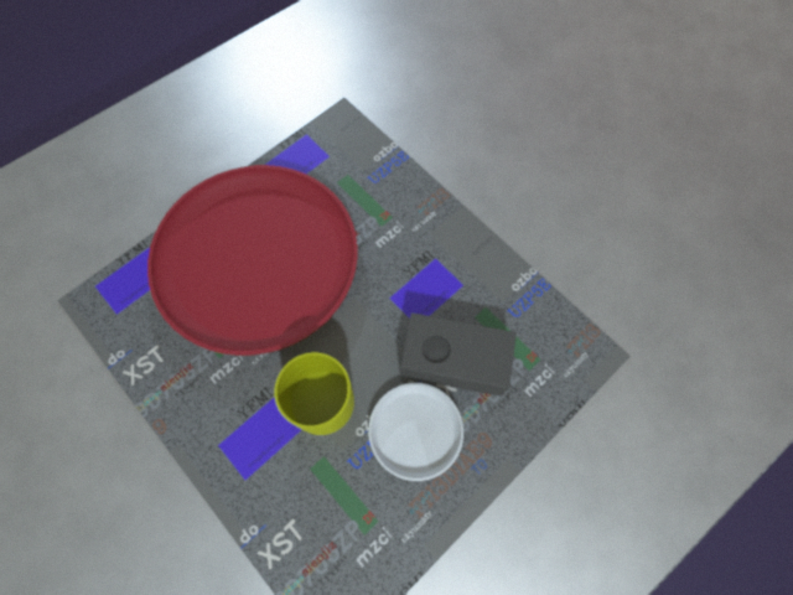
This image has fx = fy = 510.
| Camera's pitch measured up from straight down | 21 degrees |
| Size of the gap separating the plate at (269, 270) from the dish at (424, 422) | 7.4cm |
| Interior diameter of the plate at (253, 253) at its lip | 16.8cm |
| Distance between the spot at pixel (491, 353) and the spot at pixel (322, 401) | 13.6cm |
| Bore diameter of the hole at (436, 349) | 2.2cm |
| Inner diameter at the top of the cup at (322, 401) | 4.9cm |
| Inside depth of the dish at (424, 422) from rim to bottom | 1.2cm |
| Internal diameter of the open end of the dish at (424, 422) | 6.8cm |
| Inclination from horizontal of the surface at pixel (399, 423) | 0 degrees |
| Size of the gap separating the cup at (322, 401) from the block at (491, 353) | 3.8cm |
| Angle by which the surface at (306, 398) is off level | 0 degrees |
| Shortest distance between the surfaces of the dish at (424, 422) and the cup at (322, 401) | 1.5cm |
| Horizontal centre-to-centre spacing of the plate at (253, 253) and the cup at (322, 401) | 13.5cm |
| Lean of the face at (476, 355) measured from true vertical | 90 degrees |
